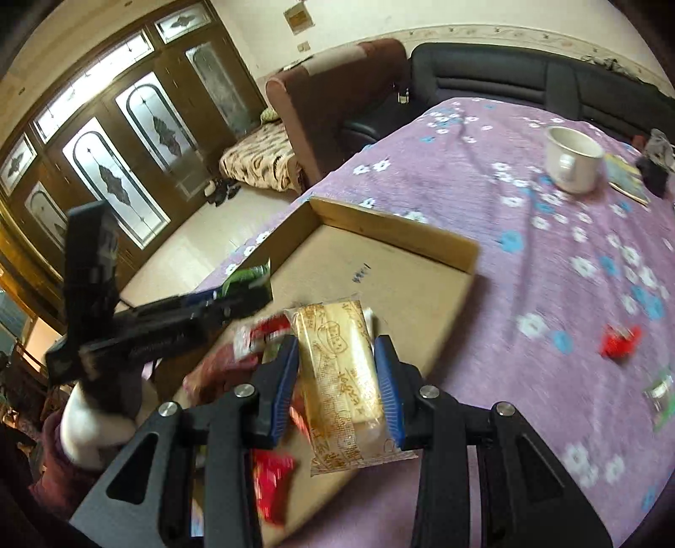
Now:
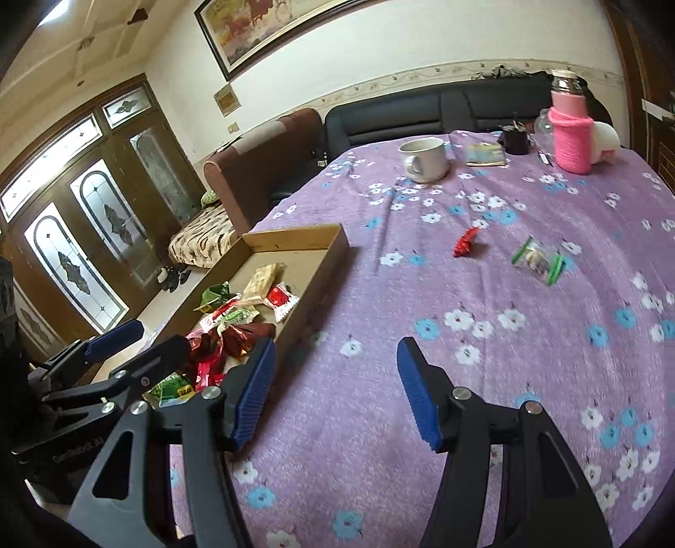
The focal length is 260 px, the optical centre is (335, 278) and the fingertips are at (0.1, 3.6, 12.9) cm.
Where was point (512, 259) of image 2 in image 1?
[647, 386]
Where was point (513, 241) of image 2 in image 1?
[652, 351]
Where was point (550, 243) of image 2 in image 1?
out of view
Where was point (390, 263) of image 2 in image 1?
[531, 334]
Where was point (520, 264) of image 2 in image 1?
[648, 396]
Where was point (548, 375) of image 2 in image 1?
out of view
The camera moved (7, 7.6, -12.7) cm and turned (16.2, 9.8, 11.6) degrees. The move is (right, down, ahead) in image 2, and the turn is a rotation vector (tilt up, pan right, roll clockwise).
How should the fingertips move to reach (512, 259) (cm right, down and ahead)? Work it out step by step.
Same point in image 1: (647, 386)
Lens distortion: too large to triangulate
Estimated depth ≈ 21.5 cm
Right of the camera ≈ 17.7 cm
Down from the camera ≈ -1.8 cm
Offset = (right, down, depth) − fingertips = (17.7, -1.8, 21.5) − (0.1, 3.6, 12.9) = (17.6, -5.4, 8.6) cm
Is that point where the fingertips would close? no
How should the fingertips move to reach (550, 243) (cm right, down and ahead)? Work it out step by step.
Same point in image 1: out of view, so can't triangulate
Estimated depth ≈ 20.9 cm
Right of the camera ≈ 23.6 cm
Down from the camera ≈ -3.8 cm
Offset = (right, down, depth) − fingertips = (23.6, -3.8, 20.9) − (0.1, 3.6, 12.9) = (23.5, -7.4, 8.0) cm
Is that point where the fingertips would close? no
